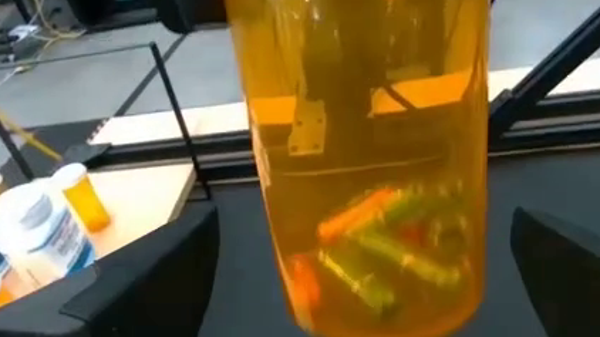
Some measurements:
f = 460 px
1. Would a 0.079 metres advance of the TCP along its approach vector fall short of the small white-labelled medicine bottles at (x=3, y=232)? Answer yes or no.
yes
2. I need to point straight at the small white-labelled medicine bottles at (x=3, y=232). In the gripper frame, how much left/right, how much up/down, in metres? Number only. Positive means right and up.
[-0.236, -0.108]
